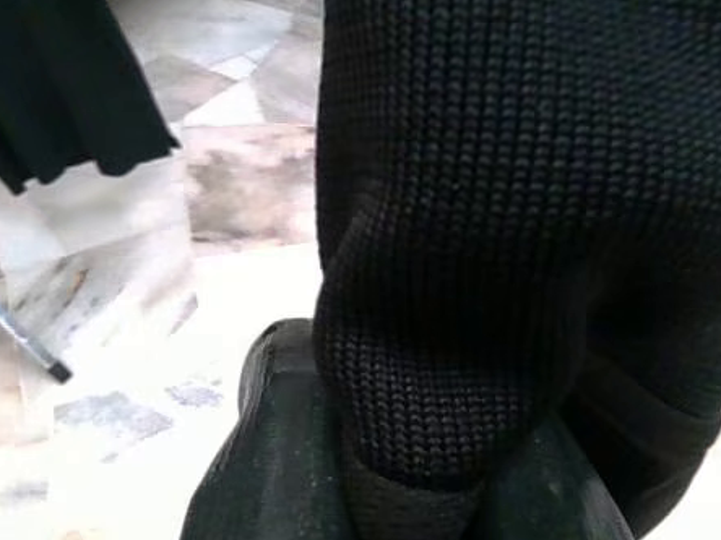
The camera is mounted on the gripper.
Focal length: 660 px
What's the 3D distance point [75, 81] to point [695, 268]?
Answer:
Somewhere around 101.6 cm.
Please report the distance between the lens and point [0, 148].
Answer:
Somewhere near 104.2 cm.
What is the distance between the camera and point [75, 81]?
Answer:
Roughly 93.7 cm.
In three-dimensional space, how far apart are point [122, 420] and point [246, 237]?
Answer:
Best guess: 36.1 cm.
How much distance separates the camera from point [246, 237]?
Answer:
110.3 cm.
Point [671, 383] is how far from point [0, 148]?
Answer:
The distance is about 116.2 cm.
